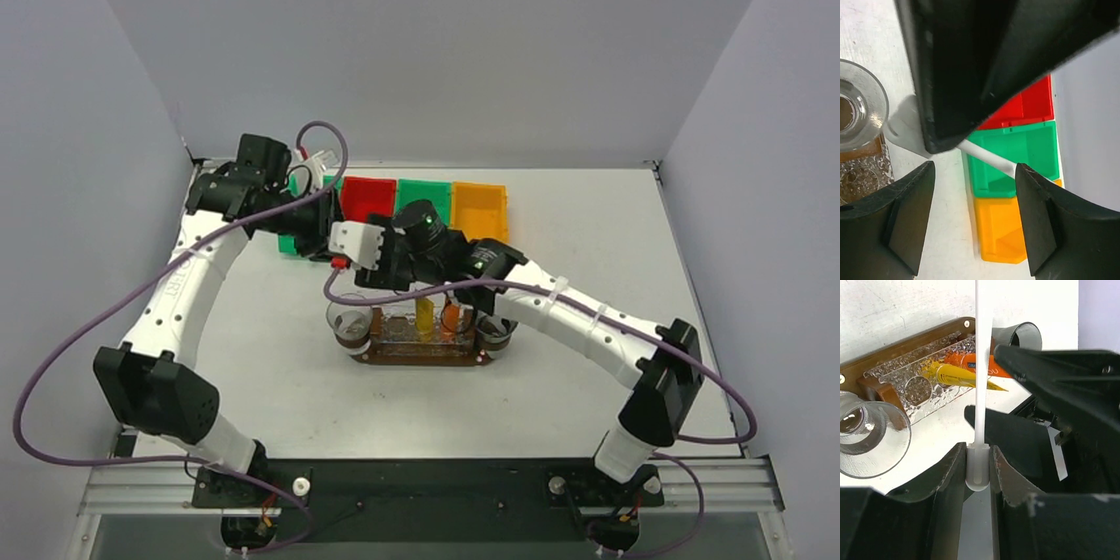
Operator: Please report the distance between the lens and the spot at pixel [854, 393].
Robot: Maybe 31.0 cm.
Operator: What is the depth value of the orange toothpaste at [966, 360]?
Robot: The orange toothpaste at [966, 360] sits about 33.5 cm away.
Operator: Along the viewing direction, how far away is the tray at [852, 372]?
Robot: Around 30.2 cm.
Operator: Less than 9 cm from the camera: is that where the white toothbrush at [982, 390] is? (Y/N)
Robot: N.
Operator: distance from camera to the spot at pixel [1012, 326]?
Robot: 34.8 cm, roughly.
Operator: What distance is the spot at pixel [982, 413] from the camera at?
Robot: Estimated at 14.3 cm.
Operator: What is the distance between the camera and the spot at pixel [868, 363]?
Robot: 31.3 cm or so.
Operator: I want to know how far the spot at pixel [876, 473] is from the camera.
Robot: 24.4 cm from the camera.
